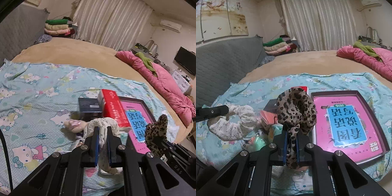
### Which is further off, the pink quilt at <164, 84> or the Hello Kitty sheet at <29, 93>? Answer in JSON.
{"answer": "pink quilt"}

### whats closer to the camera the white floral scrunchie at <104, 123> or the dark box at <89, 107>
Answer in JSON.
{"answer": "white floral scrunchie"}

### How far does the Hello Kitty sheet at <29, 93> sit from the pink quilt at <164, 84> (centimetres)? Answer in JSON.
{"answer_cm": 118.1}

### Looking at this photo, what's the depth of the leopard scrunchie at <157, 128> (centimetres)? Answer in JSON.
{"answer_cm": 16.4}

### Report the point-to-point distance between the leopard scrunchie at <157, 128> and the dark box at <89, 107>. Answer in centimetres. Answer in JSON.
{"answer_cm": 21.2}

